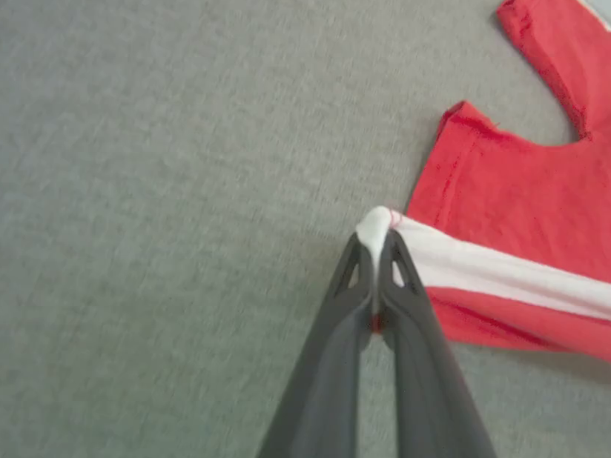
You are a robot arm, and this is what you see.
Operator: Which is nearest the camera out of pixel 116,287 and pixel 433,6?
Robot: I'd say pixel 116,287.
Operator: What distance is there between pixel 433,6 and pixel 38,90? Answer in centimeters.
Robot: It comes to 20.4 centimeters.
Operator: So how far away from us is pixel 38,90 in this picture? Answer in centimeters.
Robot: Close to 13.7 centimeters.
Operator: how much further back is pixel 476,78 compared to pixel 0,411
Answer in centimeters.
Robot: Pixel 476,78 is 8.0 centimeters farther back.
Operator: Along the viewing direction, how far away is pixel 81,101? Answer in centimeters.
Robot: It's about 13.9 centimeters away.
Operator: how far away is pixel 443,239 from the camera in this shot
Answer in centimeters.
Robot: Roughly 14.4 centimeters.
